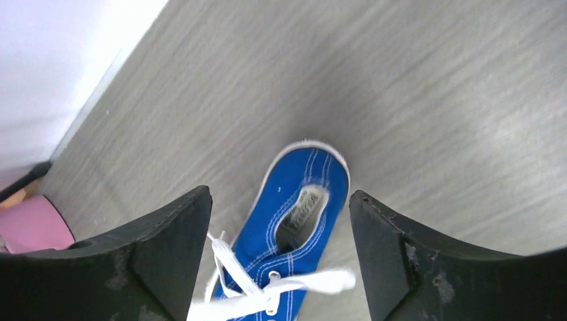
Question: L/R offset to the shoe from the tips? Reply in plain English.
Answer: The side-to-side move that centers the gripper on the shoe is 0.011 meters left.

Question: The shoe is how far from the camera? Reply in plain English.
Answer: The shoe lies at roughly 0.220 meters from the camera.

